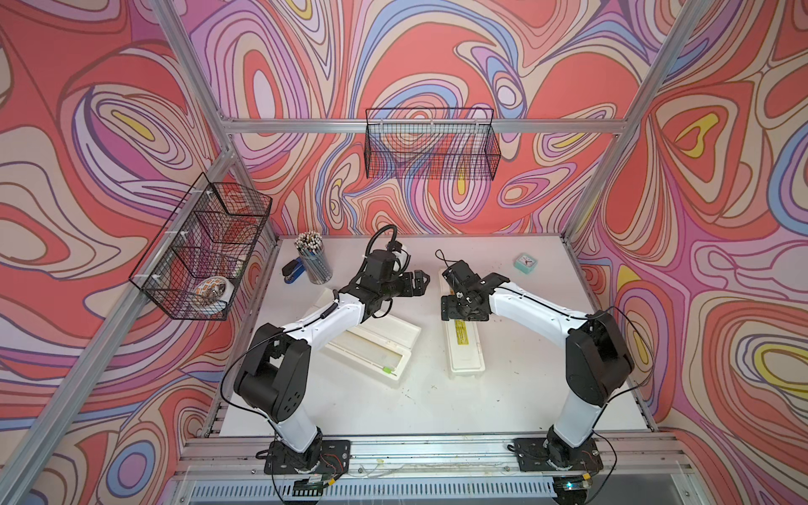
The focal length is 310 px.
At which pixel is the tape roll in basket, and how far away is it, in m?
(213, 288), 0.743 m
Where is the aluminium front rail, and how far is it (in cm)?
(436, 472), 73.6 cm
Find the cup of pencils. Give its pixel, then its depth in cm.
(310, 244), 95.3 cm
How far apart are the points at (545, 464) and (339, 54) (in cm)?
114.0
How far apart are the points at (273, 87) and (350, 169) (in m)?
0.312
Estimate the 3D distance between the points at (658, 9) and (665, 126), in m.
0.264
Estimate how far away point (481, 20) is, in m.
0.751
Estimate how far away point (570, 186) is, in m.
1.098
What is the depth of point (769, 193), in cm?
56.8
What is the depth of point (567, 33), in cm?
76.6
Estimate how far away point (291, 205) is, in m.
1.153
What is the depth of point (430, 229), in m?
1.244
